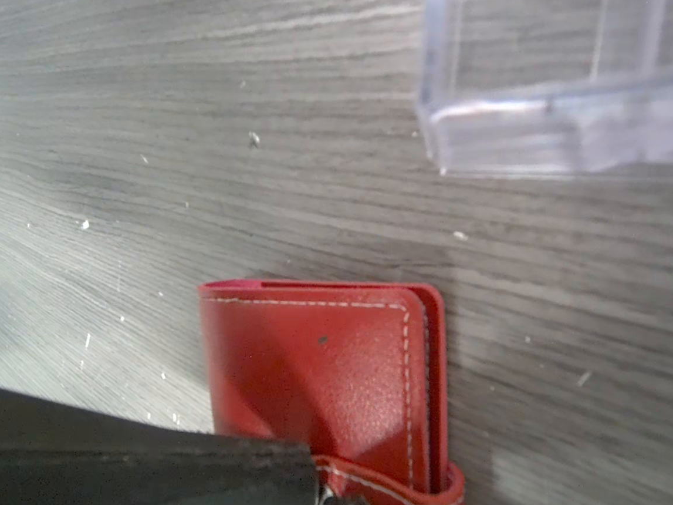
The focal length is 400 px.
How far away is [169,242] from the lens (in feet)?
0.501

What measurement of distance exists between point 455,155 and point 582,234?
0.029 metres

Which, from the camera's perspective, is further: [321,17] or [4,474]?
[321,17]

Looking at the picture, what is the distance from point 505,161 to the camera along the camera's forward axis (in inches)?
3.16

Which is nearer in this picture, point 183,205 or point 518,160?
point 518,160

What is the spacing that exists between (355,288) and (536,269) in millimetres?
39

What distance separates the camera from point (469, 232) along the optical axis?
0.085m

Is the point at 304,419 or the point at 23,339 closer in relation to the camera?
the point at 304,419

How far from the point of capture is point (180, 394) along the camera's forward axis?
6.23 inches

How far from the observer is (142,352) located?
17.3 centimetres

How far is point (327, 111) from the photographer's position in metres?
0.105

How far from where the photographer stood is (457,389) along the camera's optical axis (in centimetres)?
8.9

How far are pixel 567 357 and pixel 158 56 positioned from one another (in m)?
0.153

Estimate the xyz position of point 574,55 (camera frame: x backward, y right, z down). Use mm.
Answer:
(-72, 43, -33)

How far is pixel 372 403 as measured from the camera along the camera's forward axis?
0.293 ft

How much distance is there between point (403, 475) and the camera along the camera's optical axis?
0.283 ft

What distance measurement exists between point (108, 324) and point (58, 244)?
2.23 inches

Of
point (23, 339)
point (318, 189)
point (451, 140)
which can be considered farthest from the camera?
point (23, 339)

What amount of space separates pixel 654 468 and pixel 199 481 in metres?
0.087

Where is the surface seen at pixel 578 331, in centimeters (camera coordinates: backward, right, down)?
(-7.4, 4.7, 1.5)

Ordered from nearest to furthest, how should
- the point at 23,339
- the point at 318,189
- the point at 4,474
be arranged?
the point at 4,474
the point at 318,189
the point at 23,339

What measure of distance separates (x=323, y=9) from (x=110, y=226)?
130mm

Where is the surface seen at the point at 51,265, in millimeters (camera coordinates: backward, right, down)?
(-222, -155, 8)
